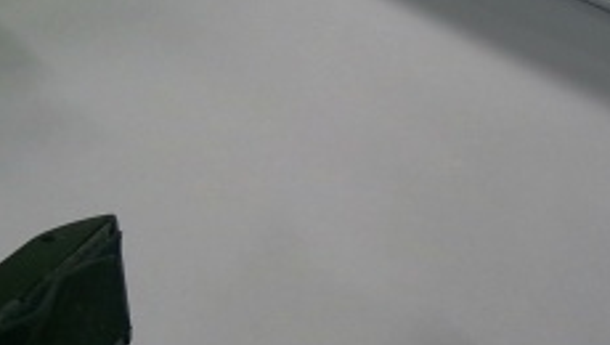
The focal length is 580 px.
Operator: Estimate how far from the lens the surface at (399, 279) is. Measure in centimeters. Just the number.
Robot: 15.8
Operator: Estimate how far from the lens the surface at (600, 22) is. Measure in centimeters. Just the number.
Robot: 20.6
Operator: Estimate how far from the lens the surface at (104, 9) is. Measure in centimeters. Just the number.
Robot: 26.7
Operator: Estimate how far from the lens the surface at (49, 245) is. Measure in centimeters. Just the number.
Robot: 8.2
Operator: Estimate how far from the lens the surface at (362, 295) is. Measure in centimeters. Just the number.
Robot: 15.7
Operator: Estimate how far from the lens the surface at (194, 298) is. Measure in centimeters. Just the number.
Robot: 16.6
